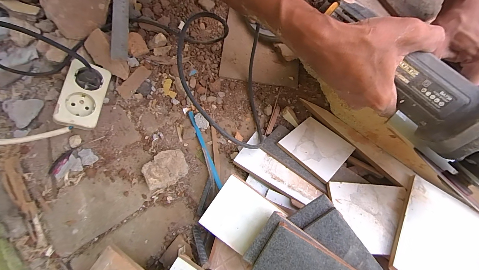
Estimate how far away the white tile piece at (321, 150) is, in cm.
34.4
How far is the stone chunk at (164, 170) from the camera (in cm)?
34.8
